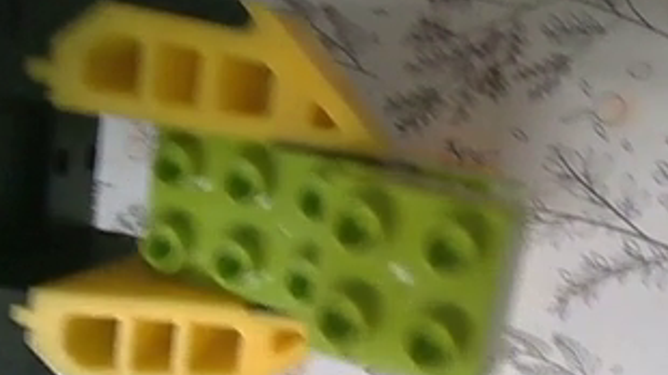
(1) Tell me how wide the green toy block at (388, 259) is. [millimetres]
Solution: 30 mm
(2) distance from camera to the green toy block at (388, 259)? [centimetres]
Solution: 13.5 cm
